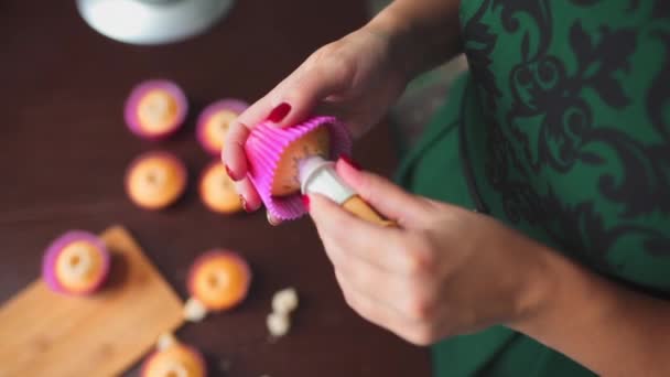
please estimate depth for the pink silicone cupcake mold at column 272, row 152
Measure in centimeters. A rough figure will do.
56cm
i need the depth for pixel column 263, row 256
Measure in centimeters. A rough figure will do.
84cm
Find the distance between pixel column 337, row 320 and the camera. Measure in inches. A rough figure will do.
32in
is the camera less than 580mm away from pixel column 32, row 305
no
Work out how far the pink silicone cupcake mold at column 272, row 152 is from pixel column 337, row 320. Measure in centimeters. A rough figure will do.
29cm
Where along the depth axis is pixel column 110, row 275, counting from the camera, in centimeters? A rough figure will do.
83cm
